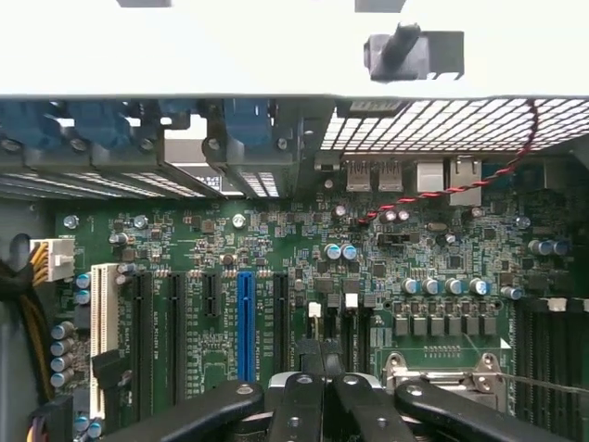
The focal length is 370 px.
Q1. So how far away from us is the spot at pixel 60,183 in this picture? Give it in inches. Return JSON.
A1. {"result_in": 5.7}

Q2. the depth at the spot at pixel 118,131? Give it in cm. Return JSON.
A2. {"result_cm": 10.1}

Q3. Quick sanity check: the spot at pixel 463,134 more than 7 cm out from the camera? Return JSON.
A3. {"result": true}

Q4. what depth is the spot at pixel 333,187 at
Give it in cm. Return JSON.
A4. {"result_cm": 21.7}

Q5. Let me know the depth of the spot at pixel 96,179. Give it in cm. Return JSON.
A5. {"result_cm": 13.7}

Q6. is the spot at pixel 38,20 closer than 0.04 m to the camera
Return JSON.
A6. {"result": false}

